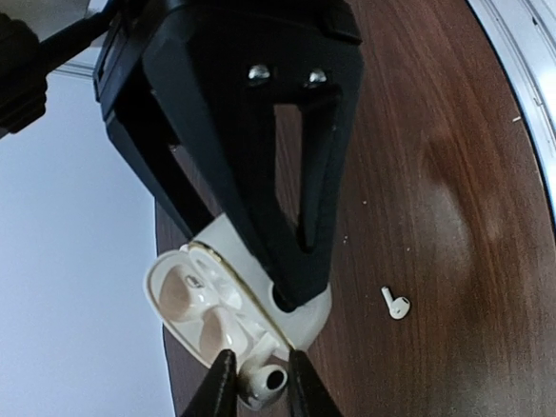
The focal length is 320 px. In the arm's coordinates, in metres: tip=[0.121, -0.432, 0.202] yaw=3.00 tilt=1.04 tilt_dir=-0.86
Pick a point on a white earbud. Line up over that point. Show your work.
White earbud: at (263, 381)
Where the gripper would land: (263, 364)
Error right in the picture: about 0.010 m
Error up in the picture: about -0.001 m
Picture right, in the arm's axes = (cos(yaw), sin(yaw)) = (cos(3.00), sin(3.00)) = (-0.990, 0.141)
Picture up, in the arm's axes = (-sin(yaw), cos(yaw)) = (-0.141, -0.990)
Move = error right * picture right + error up * picture up = 0.010 * (-0.990, 0.141) + (-0.001) * (-0.141, -0.990) = (-0.010, 0.002) m
Target = tip + move = (0.121, -0.432) + (-0.010, 0.002) = (0.111, -0.430) m
Length of the move = sqrt((-0.010)^2 + 0.002^2) = 0.010 m
Lined up before the move (within 0.02 m)? 0.010 < 0.02, so yes
